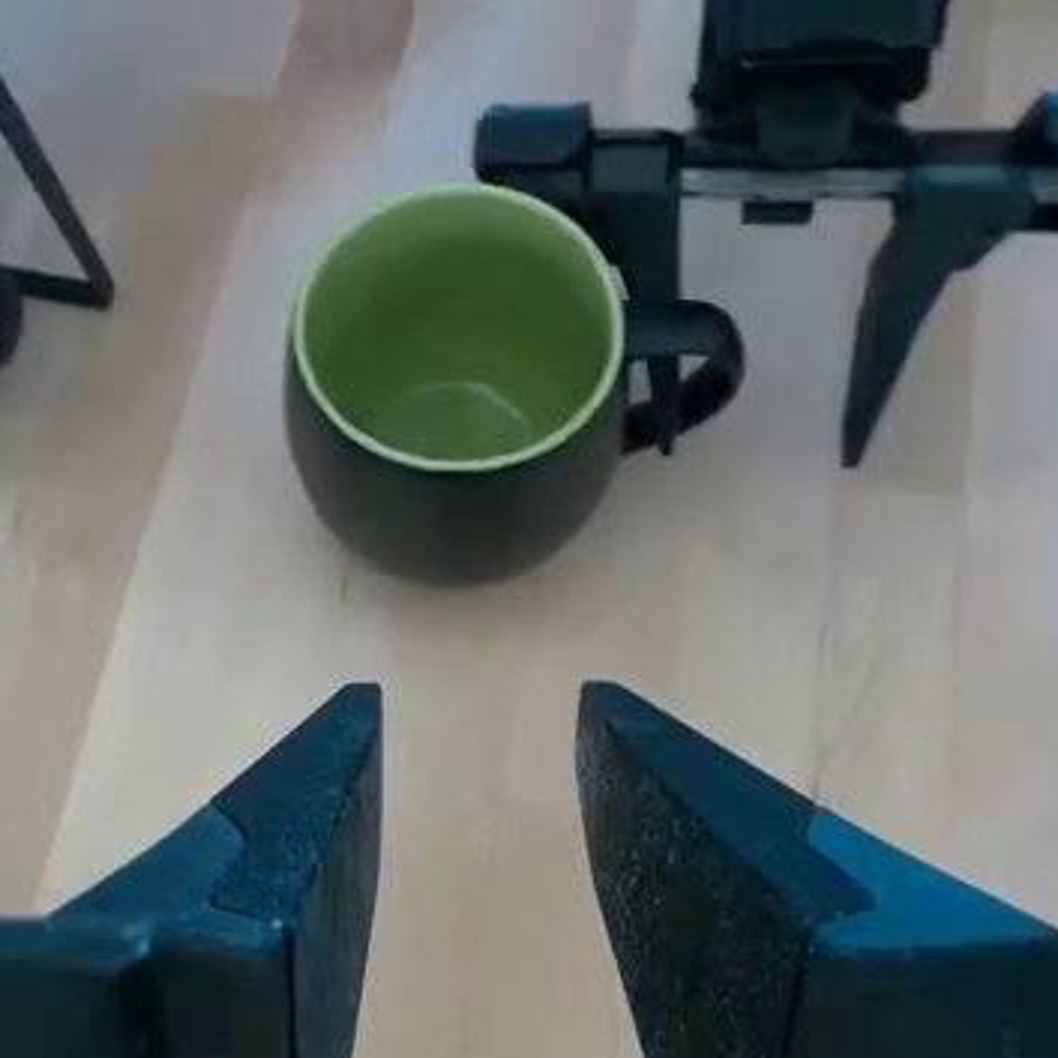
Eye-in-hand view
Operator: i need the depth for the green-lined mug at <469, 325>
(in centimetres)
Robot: 30.2
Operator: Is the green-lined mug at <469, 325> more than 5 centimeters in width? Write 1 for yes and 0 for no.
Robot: 1
